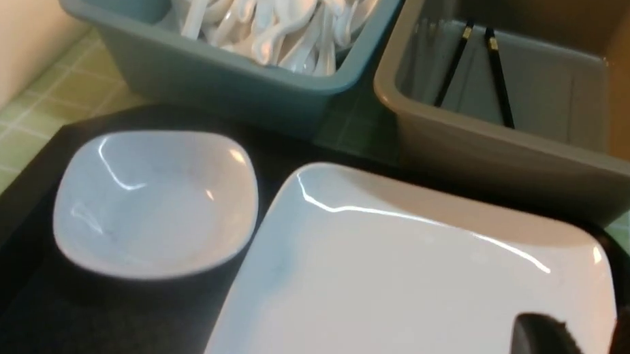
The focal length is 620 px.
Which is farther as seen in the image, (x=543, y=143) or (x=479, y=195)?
(x=479, y=195)

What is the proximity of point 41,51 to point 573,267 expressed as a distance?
17.75 inches

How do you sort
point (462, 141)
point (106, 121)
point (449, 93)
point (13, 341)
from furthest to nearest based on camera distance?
point (449, 93) > point (106, 121) > point (462, 141) > point (13, 341)

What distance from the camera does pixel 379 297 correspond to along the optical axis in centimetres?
40.9

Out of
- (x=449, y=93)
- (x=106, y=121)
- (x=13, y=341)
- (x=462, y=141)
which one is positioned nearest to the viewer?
(x=13, y=341)

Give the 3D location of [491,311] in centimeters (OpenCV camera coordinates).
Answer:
(11.9, 9.1, 40.7)

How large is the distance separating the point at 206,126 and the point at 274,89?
0.262 feet

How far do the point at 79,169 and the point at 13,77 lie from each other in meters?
0.145

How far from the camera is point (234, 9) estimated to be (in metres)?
0.505

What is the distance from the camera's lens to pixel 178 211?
0.445 meters

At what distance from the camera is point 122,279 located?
0.381 meters

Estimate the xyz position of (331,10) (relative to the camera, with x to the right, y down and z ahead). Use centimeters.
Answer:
(1.4, -14.0, 52.4)

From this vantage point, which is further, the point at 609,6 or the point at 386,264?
the point at 609,6

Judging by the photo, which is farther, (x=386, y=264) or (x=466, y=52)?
(x=466, y=52)

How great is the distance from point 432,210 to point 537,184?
0.078 metres

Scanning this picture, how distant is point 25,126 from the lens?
1.644ft

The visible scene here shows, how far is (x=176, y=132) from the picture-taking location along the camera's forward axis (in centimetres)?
44.6

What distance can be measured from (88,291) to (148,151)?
103mm

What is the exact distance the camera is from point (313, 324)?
39.3cm

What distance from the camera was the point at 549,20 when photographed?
0.616 meters

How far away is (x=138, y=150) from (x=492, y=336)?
272 millimetres

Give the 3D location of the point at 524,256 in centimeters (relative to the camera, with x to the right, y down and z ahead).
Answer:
(15.1, 5.7, 43.5)

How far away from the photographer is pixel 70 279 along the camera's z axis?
1.331 feet
